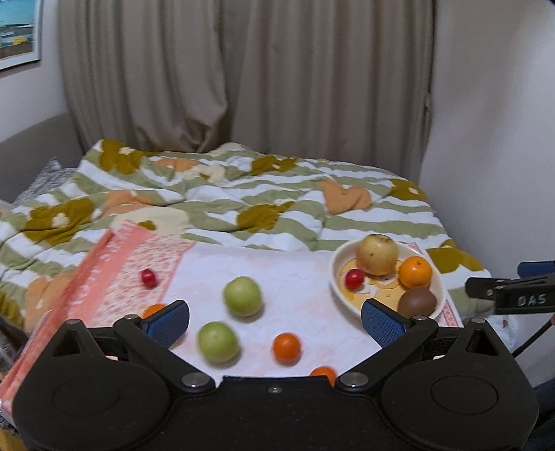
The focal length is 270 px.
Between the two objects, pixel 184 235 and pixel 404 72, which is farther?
pixel 404 72

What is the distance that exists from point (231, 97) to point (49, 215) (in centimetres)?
105.9

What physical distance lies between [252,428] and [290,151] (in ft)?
5.113

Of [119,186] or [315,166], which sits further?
[315,166]

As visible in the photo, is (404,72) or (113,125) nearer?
(404,72)

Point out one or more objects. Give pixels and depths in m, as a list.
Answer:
- red cherry tomato (148, 277): 0.390 m
- cream plate (334, 278): 0.390 m

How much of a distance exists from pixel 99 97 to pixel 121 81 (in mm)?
183

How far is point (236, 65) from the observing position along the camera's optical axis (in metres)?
1.220

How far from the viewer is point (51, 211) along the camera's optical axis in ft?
2.572

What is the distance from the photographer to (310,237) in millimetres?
809

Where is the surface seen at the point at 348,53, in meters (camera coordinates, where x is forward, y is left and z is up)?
(1.156, -0.366, 0.895)

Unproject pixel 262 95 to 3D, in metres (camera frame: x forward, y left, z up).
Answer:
(1.334, 0.081, 0.700)

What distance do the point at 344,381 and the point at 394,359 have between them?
2.0 centimetres

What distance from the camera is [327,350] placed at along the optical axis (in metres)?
0.319

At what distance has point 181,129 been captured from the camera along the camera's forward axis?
4.459ft

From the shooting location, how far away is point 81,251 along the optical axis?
28.35 inches

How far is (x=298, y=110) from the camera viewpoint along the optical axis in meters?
1.376

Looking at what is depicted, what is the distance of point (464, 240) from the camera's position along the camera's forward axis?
0.939 metres
